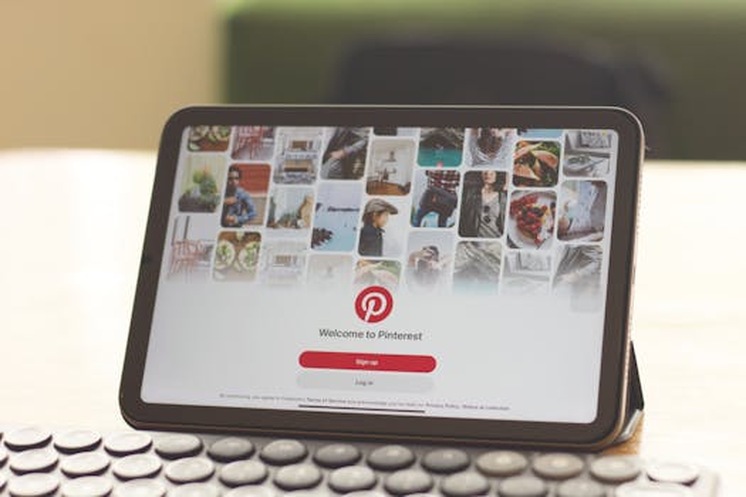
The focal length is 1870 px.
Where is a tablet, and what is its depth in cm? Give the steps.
Location: (388, 273)
Endpoints: (137, 286), (631, 264)
Span in pixels = √((631 - 137)² + (286 - 264)²) = 494 px
Physical span ≈ 19.1 cm
Distance = focal length · physical span / span in pixels = 1870 · 19.1 / 494 = 72.3 cm
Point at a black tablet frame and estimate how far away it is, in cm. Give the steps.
Location: (397, 425)
Endpoints: (132, 314), (631, 267)
Span in pixels = √((631 - 132)² + (314 - 267)²) = 501 px
Physical span ≈ 18.9 cm
Distance = focal length · physical span / span in pixels = 1870 · 18.9 / 501 = 70.5 cm
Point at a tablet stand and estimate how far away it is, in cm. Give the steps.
Location: (631, 401)
Endpoints: (628, 439), (634, 344)
Span in pixels = √((634 - 628)² + (439 - 344)²) = 95 px
Physical span ≈ 3.6 cm
Distance = focal length · physical span / span in pixels = 1870 · 3.6 / 95 = 70.9 cm
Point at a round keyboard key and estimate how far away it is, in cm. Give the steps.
Location: (557, 466)
Endpoints: (533, 466), (584, 466)
Span in pixels = 584 - 533 = 51 px
Physical span ≈ 1.8 cm
Distance = focal length · physical span / span in pixels = 1870 · 1.8 / 51 = 66.0 cm
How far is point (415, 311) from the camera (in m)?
0.716
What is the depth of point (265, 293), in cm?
73.3
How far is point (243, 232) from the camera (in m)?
0.745
